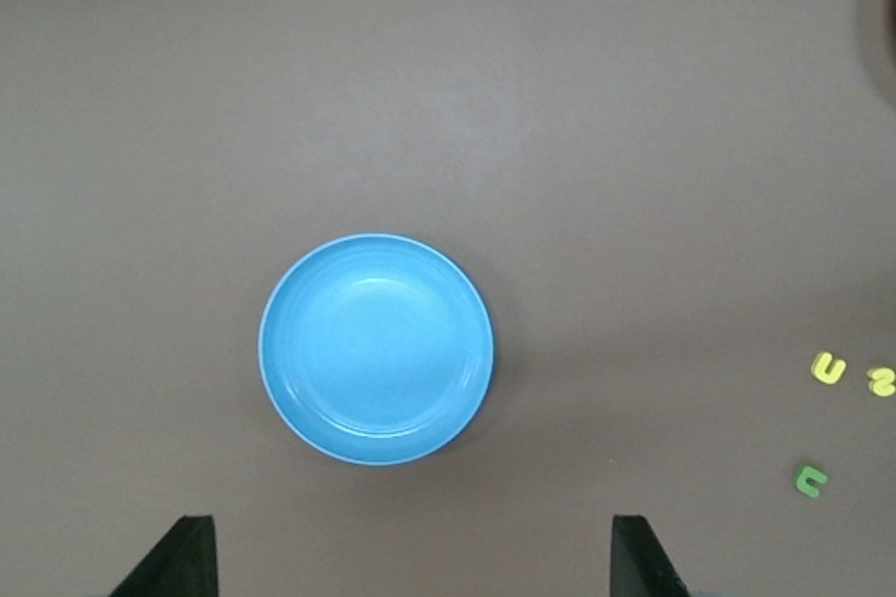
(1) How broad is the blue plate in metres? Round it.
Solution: 0.20
